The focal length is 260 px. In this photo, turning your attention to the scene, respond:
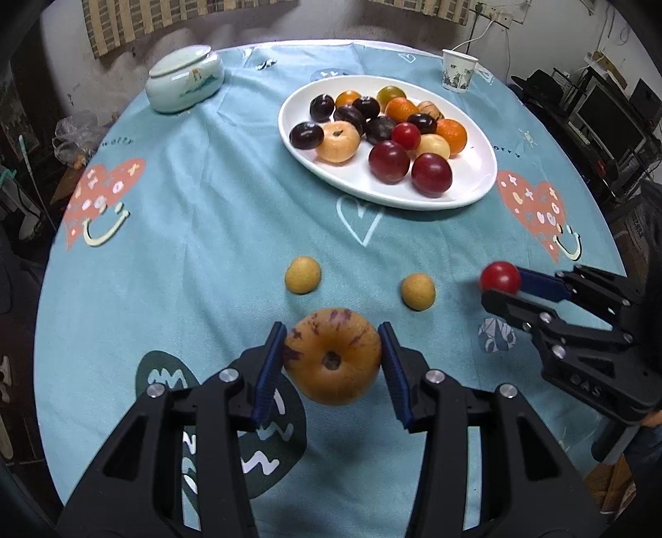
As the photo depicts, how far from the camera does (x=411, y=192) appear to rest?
229 mm

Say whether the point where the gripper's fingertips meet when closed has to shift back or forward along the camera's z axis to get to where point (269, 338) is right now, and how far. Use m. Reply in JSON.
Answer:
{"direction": "back", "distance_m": 0.030}

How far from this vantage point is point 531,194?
0.26 meters

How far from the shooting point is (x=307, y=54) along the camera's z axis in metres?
0.39

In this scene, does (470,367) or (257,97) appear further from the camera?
(257,97)

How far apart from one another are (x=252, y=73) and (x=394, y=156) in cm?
32.8

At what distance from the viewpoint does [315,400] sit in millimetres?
102

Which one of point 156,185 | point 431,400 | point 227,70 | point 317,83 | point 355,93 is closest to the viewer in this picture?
point 431,400

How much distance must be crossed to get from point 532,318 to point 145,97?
613mm

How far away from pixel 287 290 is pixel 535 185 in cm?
36.1

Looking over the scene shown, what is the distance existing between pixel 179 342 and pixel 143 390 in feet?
0.18

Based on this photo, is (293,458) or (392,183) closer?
(293,458)

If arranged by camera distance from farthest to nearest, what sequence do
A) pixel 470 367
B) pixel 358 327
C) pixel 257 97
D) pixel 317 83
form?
pixel 257 97
pixel 317 83
pixel 470 367
pixel 358 327

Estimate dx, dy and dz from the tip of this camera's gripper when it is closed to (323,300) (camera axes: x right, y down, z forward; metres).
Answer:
(-0.005, -0.007, 0.055)

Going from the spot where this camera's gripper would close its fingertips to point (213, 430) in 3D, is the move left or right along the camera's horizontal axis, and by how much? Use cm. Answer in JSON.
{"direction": "left", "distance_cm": 3.1}

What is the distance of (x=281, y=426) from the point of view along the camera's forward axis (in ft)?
0.47

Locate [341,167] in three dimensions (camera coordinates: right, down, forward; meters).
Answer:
(0.010, -0.093, 0.237)

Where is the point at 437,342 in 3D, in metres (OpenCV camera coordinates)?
(0.083, 0.062, 0.177)

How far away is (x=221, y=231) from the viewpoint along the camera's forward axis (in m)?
0.20

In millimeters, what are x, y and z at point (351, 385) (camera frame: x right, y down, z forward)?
(9, 52, 98)

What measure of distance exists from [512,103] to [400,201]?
49.9cm

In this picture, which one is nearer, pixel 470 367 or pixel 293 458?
pixel 293 458

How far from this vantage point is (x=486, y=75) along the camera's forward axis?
1.424 ft

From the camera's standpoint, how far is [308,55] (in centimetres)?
38.4

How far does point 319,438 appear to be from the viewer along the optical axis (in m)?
0.14

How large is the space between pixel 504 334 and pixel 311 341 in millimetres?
185

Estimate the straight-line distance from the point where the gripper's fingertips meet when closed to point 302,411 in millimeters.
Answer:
71
